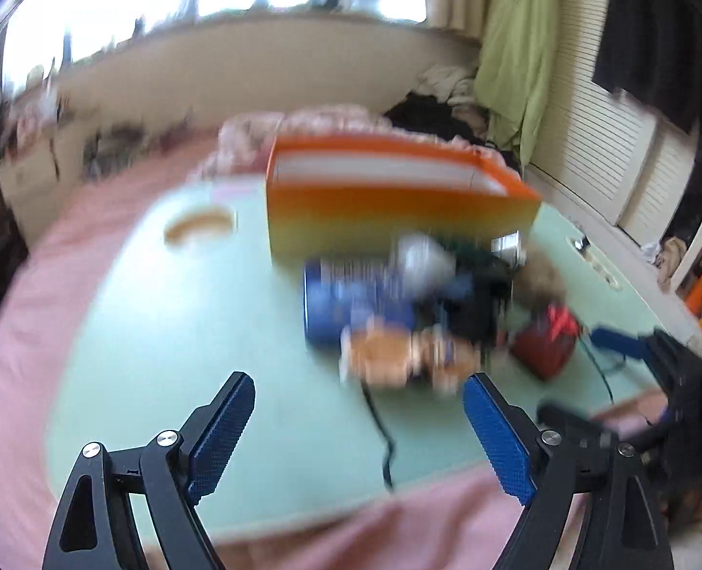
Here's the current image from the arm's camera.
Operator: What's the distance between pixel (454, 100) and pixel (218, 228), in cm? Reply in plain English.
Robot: distance from pixel (454, 100) to pixel (218, 228) is roughly 129.8 cm
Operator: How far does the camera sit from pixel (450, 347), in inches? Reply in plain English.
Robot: Seen from the camera, pixel (450, 347) lies at a depth of 5.8 in.
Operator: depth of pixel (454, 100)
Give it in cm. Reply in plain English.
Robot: Pixel (454, 100) is at a depth of 111.5 cm.
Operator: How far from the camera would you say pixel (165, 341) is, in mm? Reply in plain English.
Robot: Pixel (165, 341) sits 169 mm from the camera.
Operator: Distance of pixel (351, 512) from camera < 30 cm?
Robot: yes
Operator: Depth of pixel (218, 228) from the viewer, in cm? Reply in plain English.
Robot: Measured from the camera, pixel (218, 228) is 28.3 cm away.
